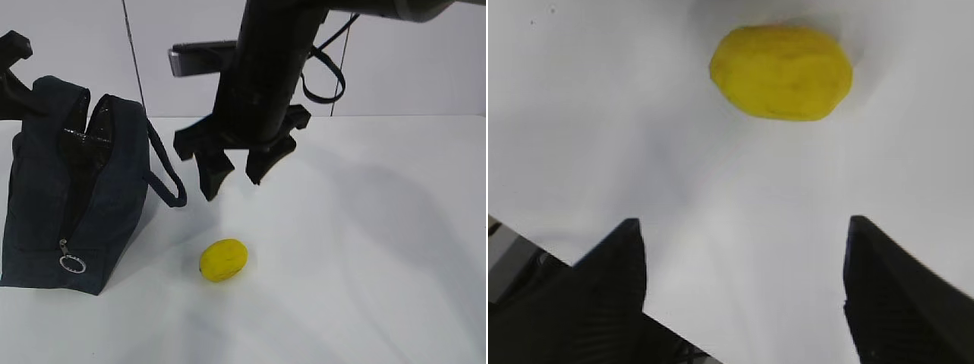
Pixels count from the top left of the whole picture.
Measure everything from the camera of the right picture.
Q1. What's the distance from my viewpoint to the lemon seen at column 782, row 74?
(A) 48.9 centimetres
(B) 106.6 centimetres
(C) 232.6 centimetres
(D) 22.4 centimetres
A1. D

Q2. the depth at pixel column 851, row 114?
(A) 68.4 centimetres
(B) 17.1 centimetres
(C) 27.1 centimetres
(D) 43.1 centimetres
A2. C

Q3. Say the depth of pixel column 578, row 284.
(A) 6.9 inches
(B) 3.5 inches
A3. B

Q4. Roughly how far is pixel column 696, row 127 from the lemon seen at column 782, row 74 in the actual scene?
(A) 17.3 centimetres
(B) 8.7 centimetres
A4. B

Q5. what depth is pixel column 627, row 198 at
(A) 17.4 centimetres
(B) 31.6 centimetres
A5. B

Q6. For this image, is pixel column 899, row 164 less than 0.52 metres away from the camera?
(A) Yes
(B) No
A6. A

